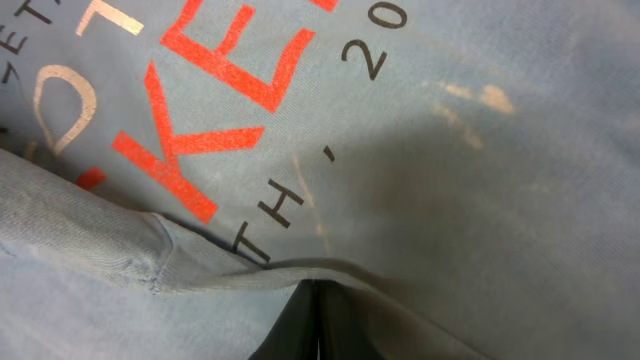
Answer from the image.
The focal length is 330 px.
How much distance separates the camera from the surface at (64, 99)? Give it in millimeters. 137
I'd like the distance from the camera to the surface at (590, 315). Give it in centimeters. 8.6
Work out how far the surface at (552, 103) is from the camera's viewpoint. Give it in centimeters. 9.1
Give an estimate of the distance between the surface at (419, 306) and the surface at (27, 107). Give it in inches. 7.0
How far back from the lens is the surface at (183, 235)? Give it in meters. 0.115
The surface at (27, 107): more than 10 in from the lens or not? no
